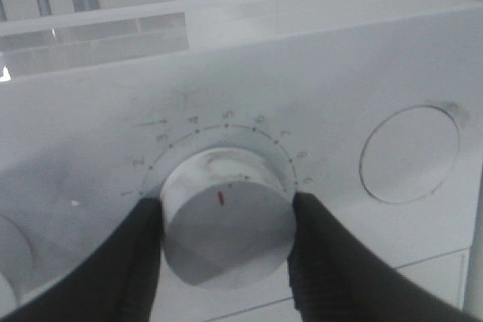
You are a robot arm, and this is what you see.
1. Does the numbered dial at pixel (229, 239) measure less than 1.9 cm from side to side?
No
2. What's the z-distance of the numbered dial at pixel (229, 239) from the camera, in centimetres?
10.7
